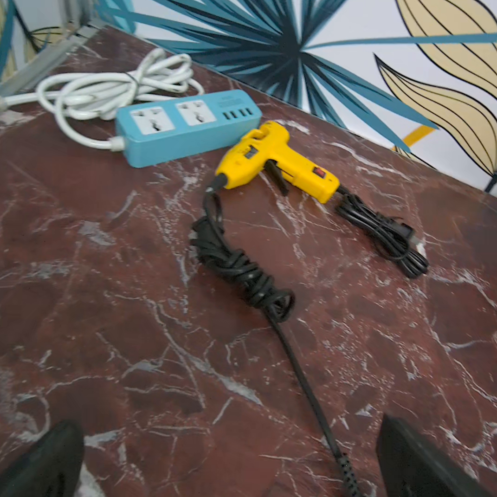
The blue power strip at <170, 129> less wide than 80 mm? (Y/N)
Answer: Y
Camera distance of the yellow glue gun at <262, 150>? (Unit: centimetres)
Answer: 33.4
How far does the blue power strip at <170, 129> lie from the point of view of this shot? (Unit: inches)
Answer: 12.2
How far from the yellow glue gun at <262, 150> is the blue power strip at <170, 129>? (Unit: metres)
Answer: 0.099
